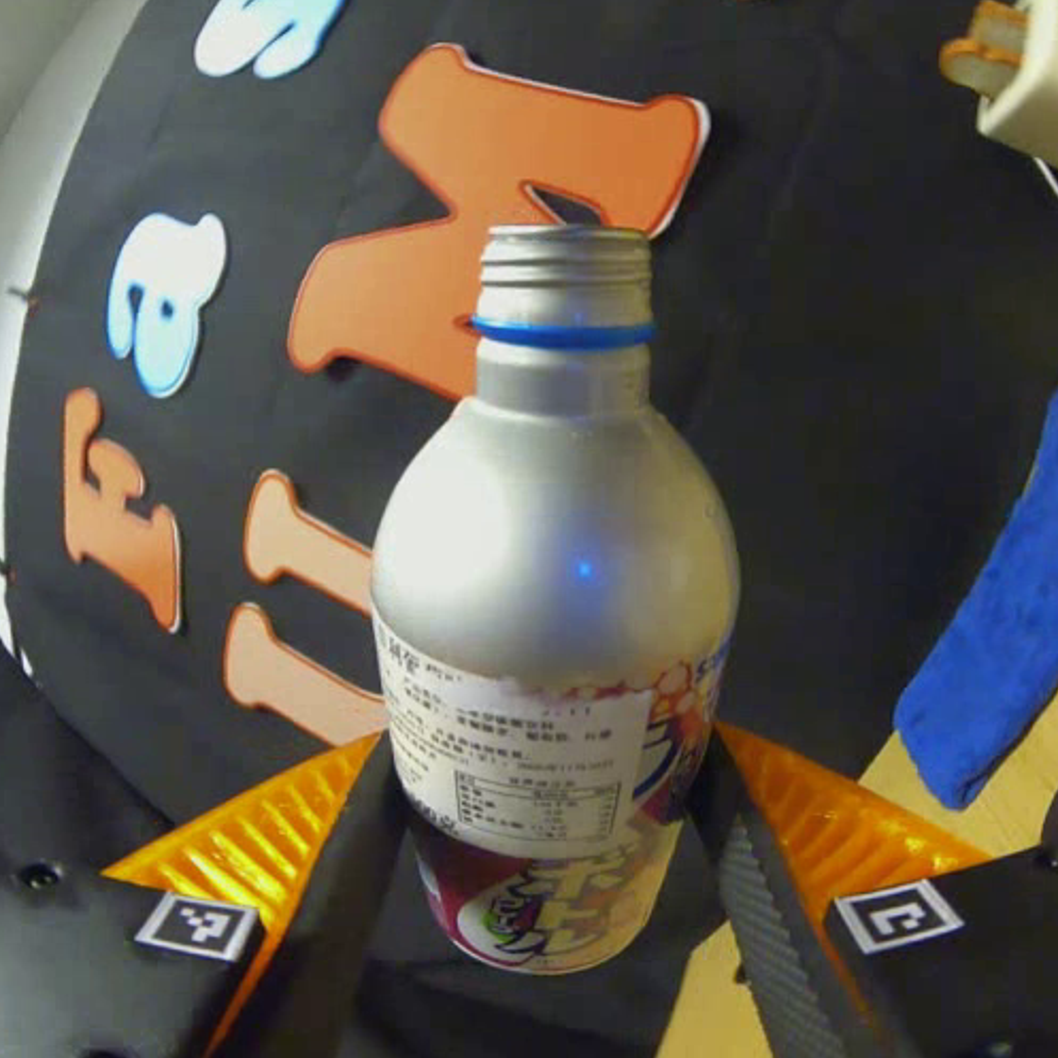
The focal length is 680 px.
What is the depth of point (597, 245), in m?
0.082
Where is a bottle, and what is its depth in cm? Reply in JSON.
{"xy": [556, 563], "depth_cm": 8.1}
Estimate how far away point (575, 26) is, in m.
0.472
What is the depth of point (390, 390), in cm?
52.7
